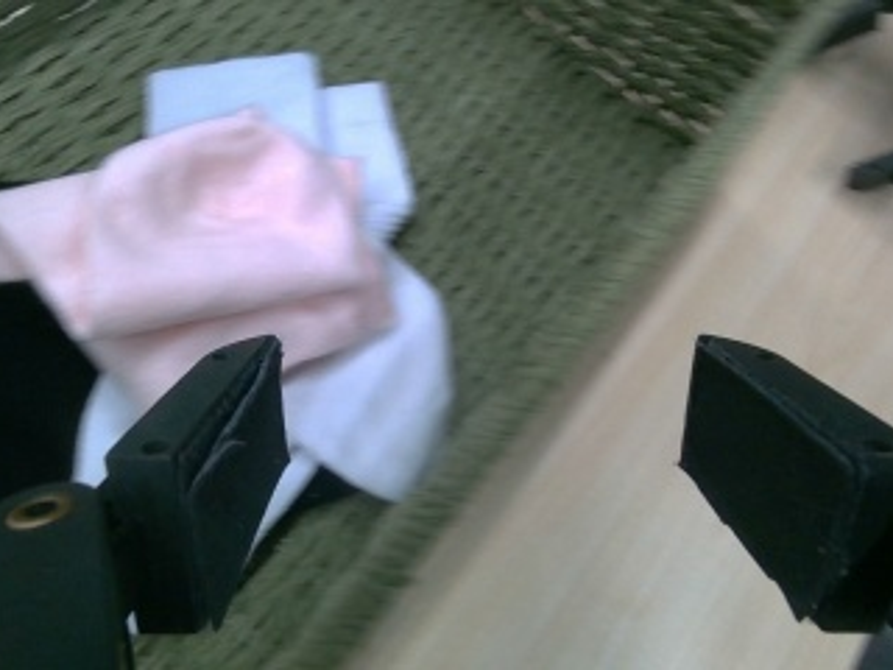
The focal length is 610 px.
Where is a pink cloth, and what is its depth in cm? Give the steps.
Location: (185, 249)
Edge pixels: (51, 305), (355, 210)
Size in pixels = √((355 − 51)² + (305 − 210)²) = 318 px
Physical size ≈ 10.0 cm
Distance = focal length × physical size ÷ size in pixels = 610 × 10.0 ÷ 318 = 19.2 cm
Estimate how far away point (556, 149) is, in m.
0.285
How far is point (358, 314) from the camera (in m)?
0.213
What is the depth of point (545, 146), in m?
0.285
